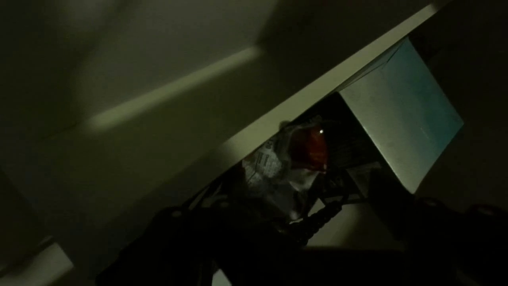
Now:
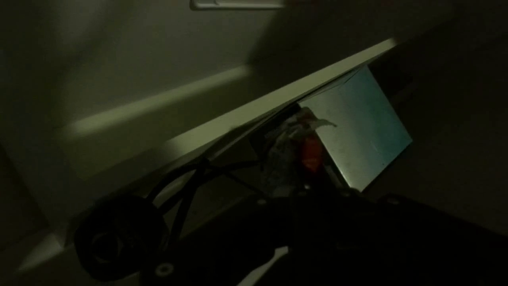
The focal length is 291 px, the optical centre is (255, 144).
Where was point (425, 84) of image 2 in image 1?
[454, 53]
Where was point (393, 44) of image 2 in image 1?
[433, 11]
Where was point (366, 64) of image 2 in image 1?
[406, 36]
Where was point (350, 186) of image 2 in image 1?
[402, 185]
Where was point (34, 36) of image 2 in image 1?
[23, 33]
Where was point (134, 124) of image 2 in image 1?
[144, 119]
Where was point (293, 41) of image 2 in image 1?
[304, 16]
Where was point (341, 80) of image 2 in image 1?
[382, 59]
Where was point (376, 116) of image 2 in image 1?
[424, 98]
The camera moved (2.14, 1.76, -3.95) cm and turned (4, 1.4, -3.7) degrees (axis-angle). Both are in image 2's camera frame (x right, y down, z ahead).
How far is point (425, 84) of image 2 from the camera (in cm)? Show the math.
In image 1: (454, 53)
Lens distortion: small
With the camera's turn undone = (454, 53) rotated by (-4, -1.4, 3.7) degrees = (445, 88)
Disparity in x = 445 - 425 = 20 px
Pixels from centre = 445 - 255 = 190 px
Depth = (focal length × move right - pixels from centre × move ahead) / disparity = (291 × 2.14 - 190 × (-3.95)) / 20 = (622.74 - (-750.5)) / 20 = 1373.24 / 20 = 68.7 cm
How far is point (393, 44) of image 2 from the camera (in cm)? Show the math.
In image 1: (433, 11)
Lens distortion: small
With the camera's turn undone = (433, 11) rotated by (-4, -1.4, 3.7) degrees = (426, 47)
Disparity in x = 426 - 393 = 33 px
Pixels from centre = 426 - 255 = 171 px
Depth = (focal length × move right - pixels from centre × move ahead) / disparity = (291 × 2.14 - 171 × (-3.95)) / 33 = (622.74 - (-675.45)) / 33 = 1298.19 / 33 = 39.3 cm
